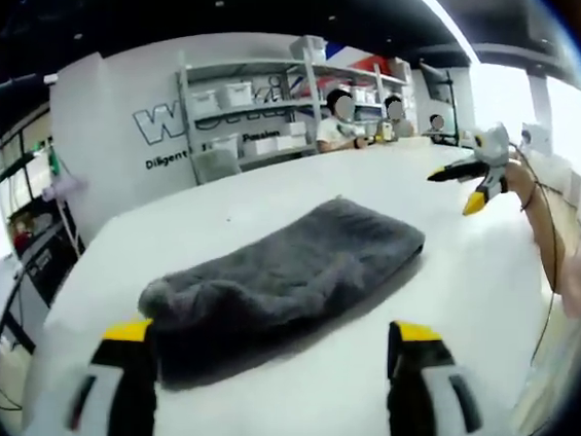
[request] Could you work out the distance between the surface at x=185, y=81 and the surface at x=386, y=276? I need it in m. Format: JSON
[reply] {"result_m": 2.19}
[request] Could you work out the distance between the surface at x=394, y=89 and the surface at x=171, y=167? I need it in m. Format: JSON
[reply] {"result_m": 4.84}
[request] Could you work out the distance between the surface at x=388, y=289 and the surface at x=406, y=89? I need it in m. Format: JSON
[reply] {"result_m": 5.47}
